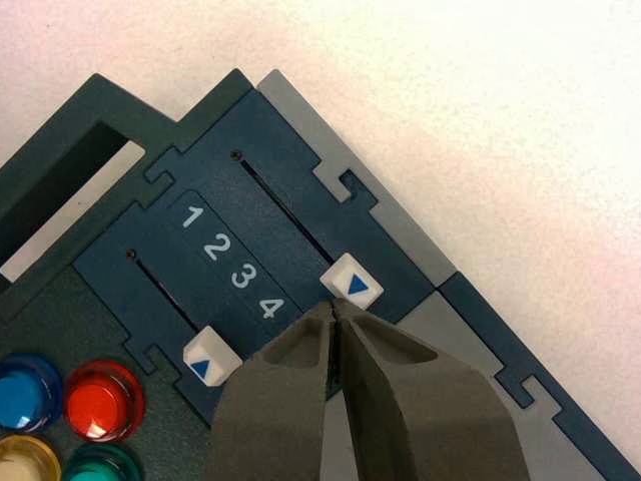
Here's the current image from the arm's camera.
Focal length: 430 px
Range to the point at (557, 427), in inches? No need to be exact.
6 in

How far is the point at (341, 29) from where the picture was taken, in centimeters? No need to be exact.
24 cm

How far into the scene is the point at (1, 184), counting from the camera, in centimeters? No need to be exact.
16 cm

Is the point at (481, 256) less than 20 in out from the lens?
Yes

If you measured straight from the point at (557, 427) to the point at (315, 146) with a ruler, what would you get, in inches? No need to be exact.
5 in

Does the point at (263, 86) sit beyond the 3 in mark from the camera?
Yes

